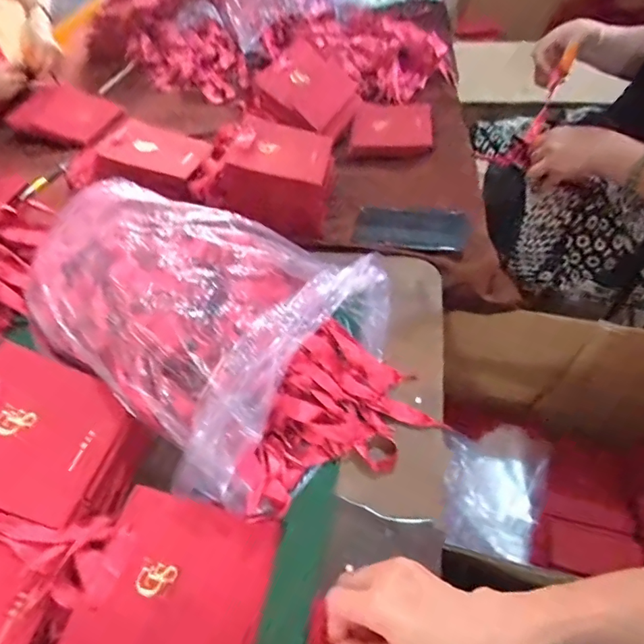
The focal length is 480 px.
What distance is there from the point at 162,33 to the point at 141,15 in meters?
0.056

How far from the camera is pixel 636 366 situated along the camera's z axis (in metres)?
0.828

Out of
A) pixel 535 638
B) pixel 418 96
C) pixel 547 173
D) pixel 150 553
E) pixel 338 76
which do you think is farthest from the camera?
pixel 418 96

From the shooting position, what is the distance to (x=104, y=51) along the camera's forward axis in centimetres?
117.5

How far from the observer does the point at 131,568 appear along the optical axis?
0.415 metres

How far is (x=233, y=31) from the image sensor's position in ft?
3.406

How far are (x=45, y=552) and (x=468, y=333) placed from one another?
0.696 m

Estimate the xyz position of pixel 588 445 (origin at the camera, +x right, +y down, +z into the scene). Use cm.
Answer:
(49.5, 23.0, 89.2)

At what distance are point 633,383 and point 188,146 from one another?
852 millimetres

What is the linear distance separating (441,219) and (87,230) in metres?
0.455

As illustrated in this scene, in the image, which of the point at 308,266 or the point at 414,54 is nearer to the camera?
the point at 308,266

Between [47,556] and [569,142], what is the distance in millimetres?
804

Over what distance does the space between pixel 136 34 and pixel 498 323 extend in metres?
1.060

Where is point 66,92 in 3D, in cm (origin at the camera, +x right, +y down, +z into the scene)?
(-54.9, -49.4, 103.4)

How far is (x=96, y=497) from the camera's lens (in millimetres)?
453

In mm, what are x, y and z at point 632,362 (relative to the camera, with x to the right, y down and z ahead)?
(535, 70, 828)

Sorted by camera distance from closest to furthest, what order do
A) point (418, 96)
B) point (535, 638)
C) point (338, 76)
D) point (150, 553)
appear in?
point (535, 638) < point (150, 553) < point (338, 76) < point (418, 96)

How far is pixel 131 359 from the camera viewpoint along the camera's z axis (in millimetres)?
462

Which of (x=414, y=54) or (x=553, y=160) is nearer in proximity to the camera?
(x=553, y=160)

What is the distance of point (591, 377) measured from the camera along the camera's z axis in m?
0.859

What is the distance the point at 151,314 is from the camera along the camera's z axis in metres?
0.453

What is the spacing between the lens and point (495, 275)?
2.252 ft

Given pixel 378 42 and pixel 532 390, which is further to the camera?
pixel 378 42
